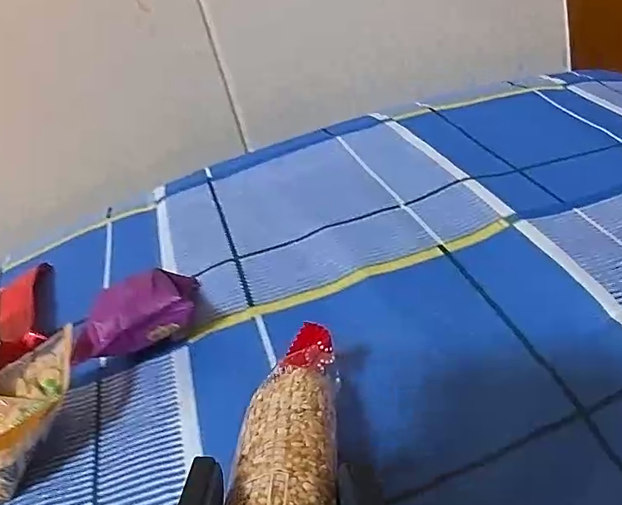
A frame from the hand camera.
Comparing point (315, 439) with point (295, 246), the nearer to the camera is point (315, 439).
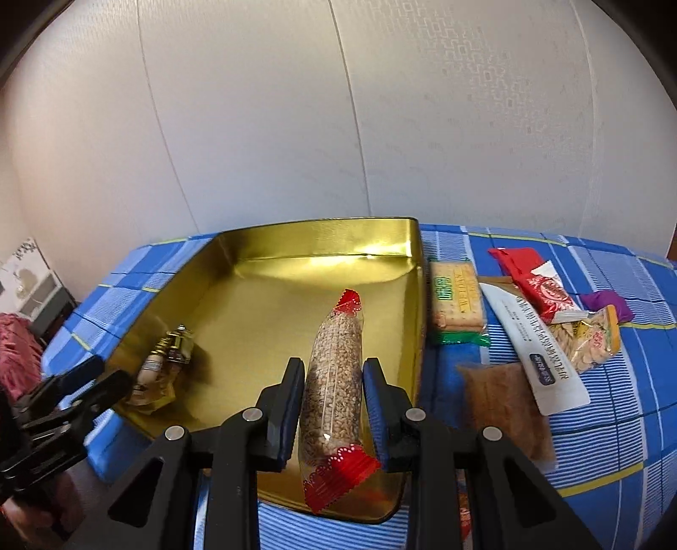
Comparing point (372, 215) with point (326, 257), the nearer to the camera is point (326, 257).
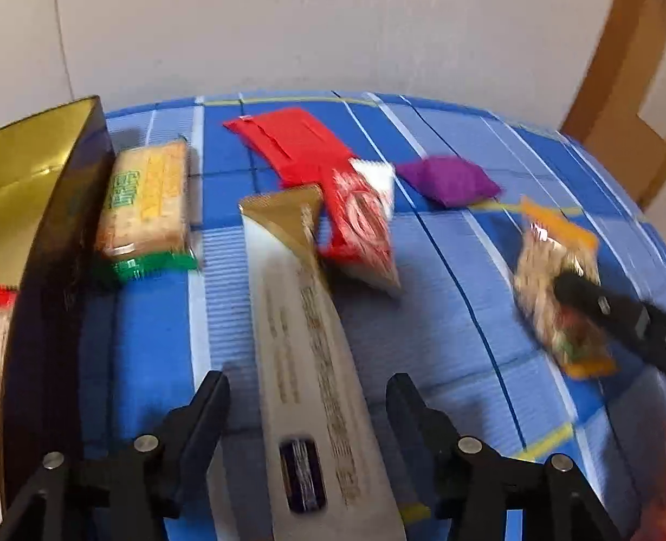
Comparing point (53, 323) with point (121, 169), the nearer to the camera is point (53, 323).
